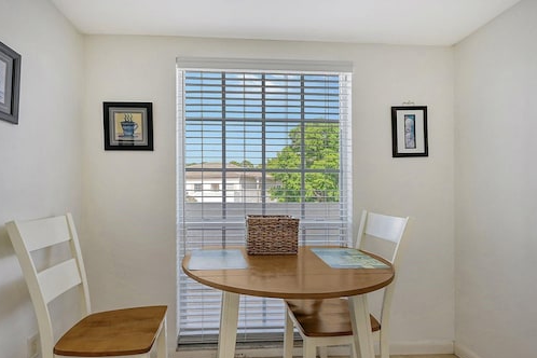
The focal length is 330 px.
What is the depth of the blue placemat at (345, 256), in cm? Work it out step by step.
Edge pixels: (311, 249), (388, 266)
True span ≈ 39.2 cm
Span in pixels = sqrt((388 - 311)^2 + (266 - 249)^2) = 79 px
Depth = focal length * true span / span in pixels = 330 * 39.2 / 79 = 163.7 cm
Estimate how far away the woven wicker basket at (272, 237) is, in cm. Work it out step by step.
Edge pixels: (245, 234), (298, 234)
True span ≈ 28.0 cm
Span in pixels = 298 - 245 = 53 px
Depth = focal length * true span / span in pixels = 330 * 28.0 / 53 = 174.3 cm
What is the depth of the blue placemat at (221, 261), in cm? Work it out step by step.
Edge pixels: (187, 264), (247, 262)
True span ≈ 28.8 cm
Span in pixels = sqrt((247 - 187)^2 + (264 - 262)^2) = 60 px
Depth = focal length * true span / span in pixels = 330 * 28.8 / 60 = 158.4 cm
